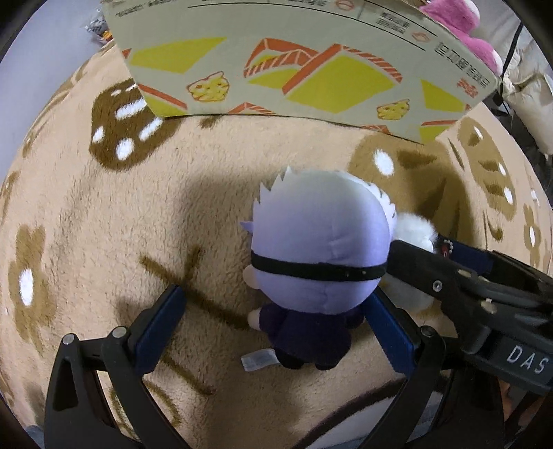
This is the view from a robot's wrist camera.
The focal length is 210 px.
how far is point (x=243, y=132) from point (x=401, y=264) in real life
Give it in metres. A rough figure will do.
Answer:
Approximately 0.13 metres.
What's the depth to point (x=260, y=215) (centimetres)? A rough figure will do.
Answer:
Approximately 9 centimetres.
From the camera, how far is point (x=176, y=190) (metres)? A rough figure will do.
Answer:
Approximately 0.12 metres.
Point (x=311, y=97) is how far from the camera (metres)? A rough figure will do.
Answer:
Approximately 0.12 metres.
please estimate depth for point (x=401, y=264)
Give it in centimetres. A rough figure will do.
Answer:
Approximately 9 centimetres.
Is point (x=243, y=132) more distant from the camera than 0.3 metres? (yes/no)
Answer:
No.
